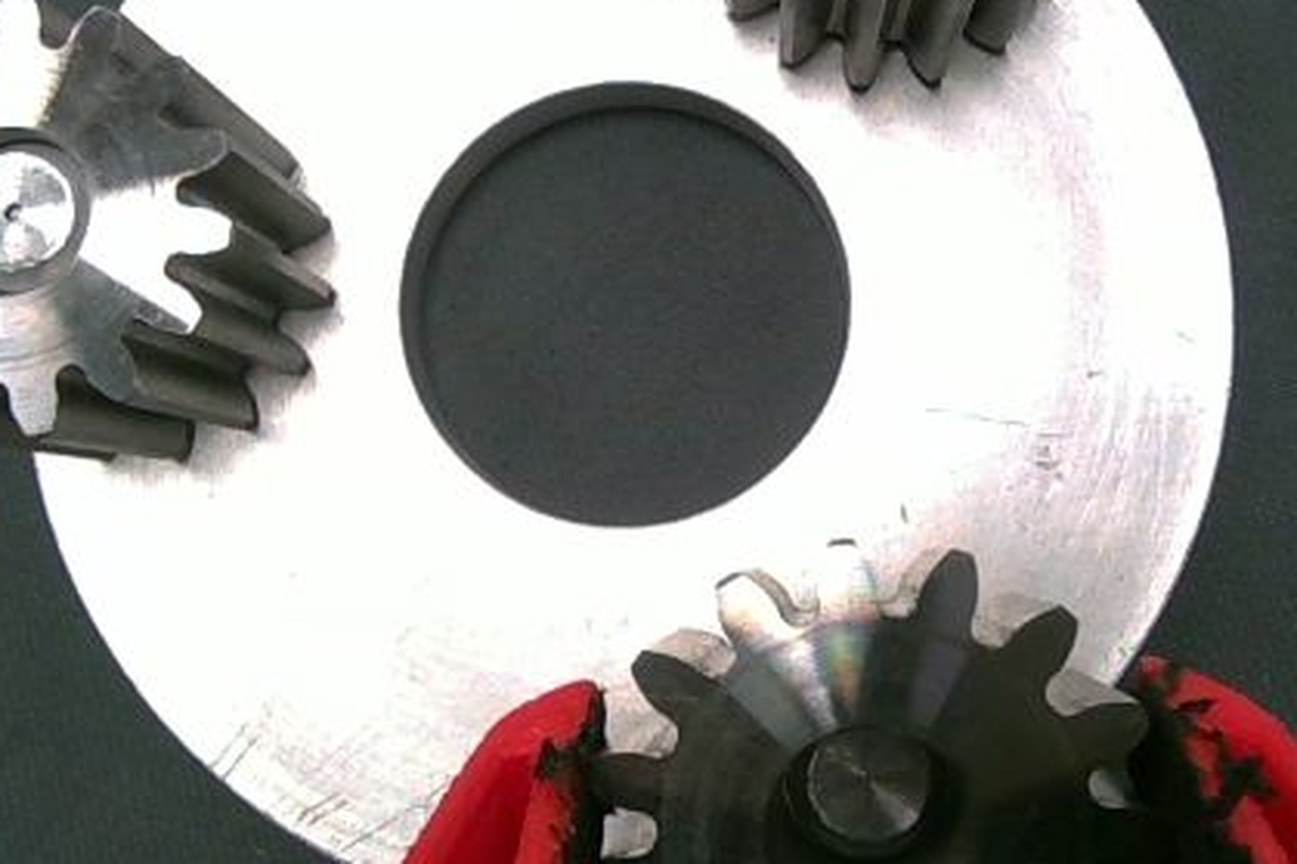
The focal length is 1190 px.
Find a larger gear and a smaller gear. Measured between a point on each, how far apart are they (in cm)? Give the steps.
Larger gear: pixel (886, 840), depth ~ 9.2 cm
Smaller gear: pixel (60, 230), depth ~ 11.2 cm
Difference across the image ~ 9.2 cm
Depth difference = 11.2 - 9.2 = 2.0 cm
Total distance = sqrt(difference across the image**2 + depth difference**2) = sqrt(9.2**2 + 2.0**2) = 9.4 cm
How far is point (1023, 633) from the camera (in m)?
0.087
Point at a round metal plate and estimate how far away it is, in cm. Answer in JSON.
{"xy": [323, 596], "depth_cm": 13.4}
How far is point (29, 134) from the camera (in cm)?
11.3
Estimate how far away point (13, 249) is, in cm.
11.2
